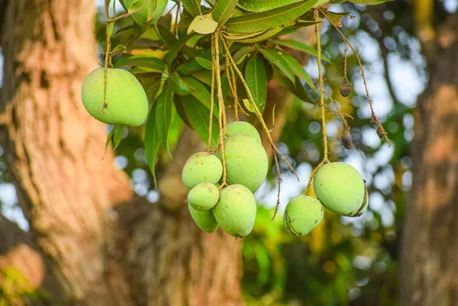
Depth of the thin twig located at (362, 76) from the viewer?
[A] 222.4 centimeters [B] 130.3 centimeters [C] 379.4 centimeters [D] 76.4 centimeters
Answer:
[B]
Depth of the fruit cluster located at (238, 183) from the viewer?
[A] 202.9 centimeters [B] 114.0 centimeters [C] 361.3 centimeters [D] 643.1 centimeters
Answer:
[B]
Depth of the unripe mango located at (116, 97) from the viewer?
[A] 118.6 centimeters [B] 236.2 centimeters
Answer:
[A]
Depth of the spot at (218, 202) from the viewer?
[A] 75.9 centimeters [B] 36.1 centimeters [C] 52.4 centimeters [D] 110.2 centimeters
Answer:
[D]
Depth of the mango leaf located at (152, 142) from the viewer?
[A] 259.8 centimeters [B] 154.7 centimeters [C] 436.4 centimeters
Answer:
[B]
